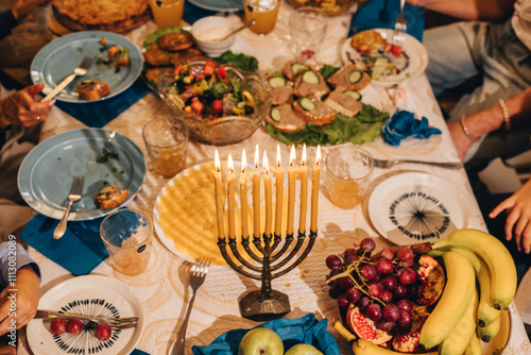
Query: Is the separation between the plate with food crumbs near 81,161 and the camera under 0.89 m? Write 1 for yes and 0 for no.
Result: 0
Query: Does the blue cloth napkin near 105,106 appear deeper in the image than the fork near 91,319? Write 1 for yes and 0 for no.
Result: 1
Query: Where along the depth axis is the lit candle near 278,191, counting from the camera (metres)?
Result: Around 0.99 m
